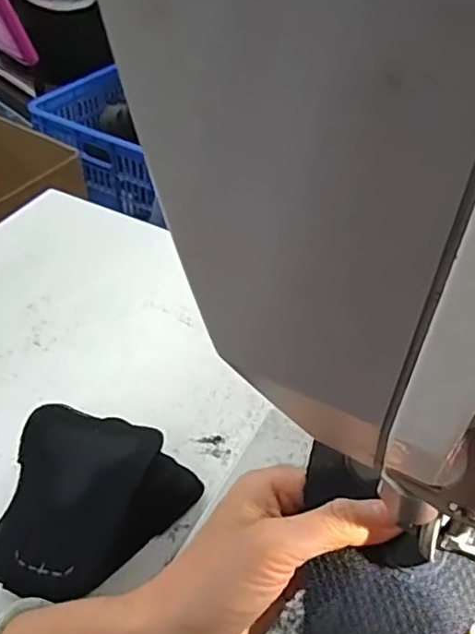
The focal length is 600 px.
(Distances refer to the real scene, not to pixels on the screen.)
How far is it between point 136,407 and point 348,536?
0.32 meters

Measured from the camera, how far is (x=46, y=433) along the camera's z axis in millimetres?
424

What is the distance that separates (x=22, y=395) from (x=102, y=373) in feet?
0.24

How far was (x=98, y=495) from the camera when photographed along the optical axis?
1.295 ft

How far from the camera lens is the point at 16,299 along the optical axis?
59.6cm

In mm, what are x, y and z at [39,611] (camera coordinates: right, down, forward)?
(-92, 138, 261)

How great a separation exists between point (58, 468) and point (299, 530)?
24.0 centimetres

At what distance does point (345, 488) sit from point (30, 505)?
0.805 feet

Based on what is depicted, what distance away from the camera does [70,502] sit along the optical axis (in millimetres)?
395

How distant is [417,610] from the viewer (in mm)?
218

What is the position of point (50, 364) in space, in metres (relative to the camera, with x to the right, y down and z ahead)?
(-0.173, 0.048, 0.550)

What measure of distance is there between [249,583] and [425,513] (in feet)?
0.24

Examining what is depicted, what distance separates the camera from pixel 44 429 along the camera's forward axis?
42.6 centimetres

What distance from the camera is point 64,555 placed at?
37.4cm

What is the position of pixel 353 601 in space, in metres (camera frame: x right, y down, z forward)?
(0.046, 0.114, 0.227)

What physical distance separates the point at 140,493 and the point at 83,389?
166mm

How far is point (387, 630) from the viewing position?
0.22 meters

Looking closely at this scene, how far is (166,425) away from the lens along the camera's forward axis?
50.5 centimetres
